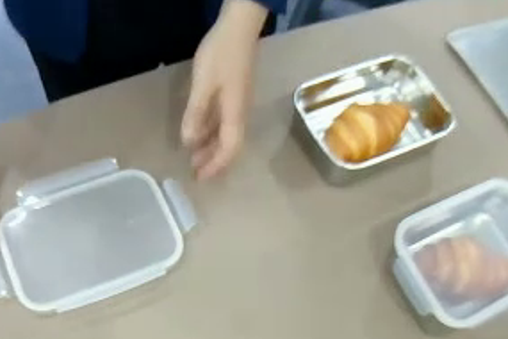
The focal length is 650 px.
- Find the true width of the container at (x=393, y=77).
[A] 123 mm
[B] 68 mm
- A
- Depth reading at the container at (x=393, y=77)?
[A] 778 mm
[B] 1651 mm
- A
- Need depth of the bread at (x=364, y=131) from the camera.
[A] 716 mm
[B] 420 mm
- A
